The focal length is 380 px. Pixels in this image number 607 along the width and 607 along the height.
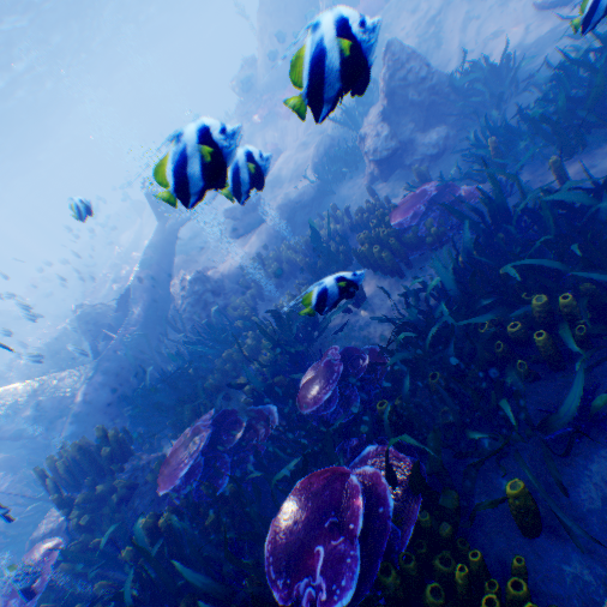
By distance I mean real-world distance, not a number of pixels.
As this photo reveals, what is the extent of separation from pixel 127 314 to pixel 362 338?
28.0ft

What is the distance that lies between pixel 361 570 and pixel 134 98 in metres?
89.5

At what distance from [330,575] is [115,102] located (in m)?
76.4

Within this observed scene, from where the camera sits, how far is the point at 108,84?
51.5 meters

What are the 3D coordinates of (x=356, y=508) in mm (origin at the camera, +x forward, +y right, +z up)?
(2769, 405, -1543)

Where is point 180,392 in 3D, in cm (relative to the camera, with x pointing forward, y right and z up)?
(789, -247, -184)

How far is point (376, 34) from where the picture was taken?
8.47 feet

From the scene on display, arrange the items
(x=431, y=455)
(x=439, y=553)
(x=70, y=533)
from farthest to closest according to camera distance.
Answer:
(x=70, y=533) → (x=431, y=455) → (x=439, y=553)

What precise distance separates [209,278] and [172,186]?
8.08m

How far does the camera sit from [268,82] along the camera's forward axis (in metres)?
22.1

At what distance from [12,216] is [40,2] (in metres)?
66.8

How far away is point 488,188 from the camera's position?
6.67 m

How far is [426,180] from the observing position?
8109mm

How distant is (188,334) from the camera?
10258 millimetres

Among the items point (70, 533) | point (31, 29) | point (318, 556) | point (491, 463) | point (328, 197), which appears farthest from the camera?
point (31, 29)

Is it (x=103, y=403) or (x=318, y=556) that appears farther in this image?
(x=103, y=403)

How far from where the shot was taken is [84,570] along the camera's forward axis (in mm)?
4904

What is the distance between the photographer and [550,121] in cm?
557

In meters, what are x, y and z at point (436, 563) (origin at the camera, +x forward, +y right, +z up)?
(2.71, 1.01, -1.97)

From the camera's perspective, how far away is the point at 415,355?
449 centimetres

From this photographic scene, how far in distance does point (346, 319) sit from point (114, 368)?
6.74 m

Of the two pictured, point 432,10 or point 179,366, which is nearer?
point 179,366

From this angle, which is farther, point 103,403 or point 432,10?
point 432,10
